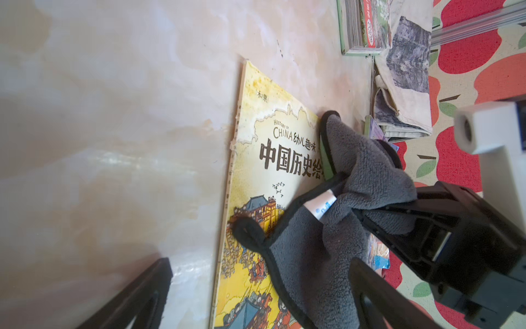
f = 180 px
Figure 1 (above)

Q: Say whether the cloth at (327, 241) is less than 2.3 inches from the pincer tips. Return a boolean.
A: false
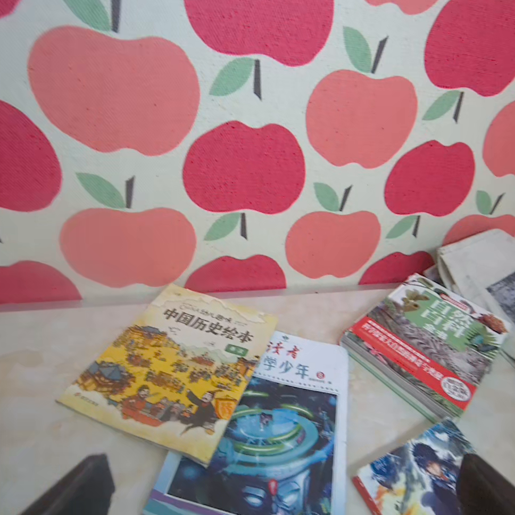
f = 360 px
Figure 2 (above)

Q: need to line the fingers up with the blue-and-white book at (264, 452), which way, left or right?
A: left
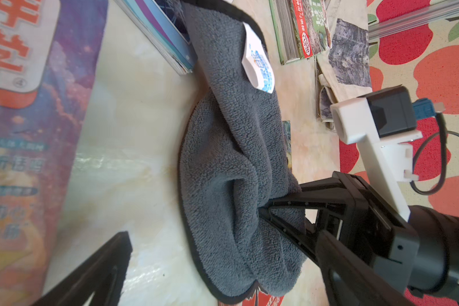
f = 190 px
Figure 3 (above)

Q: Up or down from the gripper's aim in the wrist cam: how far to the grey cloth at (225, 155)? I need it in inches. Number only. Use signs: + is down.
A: -0.3
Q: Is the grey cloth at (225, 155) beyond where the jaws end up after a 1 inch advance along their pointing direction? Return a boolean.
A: true
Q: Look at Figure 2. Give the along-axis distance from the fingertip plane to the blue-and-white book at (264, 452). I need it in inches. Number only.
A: 7.8
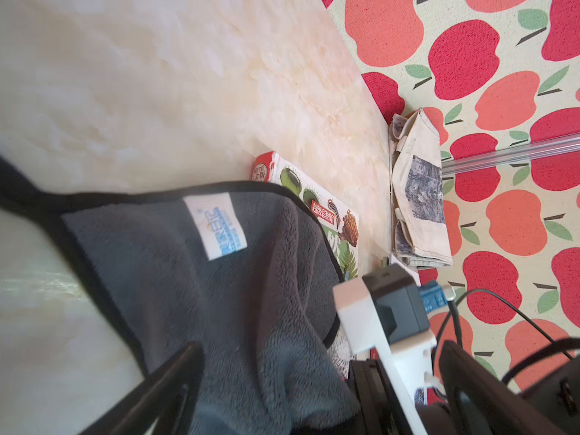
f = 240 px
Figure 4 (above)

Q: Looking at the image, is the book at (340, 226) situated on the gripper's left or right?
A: right
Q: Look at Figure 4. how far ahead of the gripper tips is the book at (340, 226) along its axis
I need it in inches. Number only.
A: 7.9
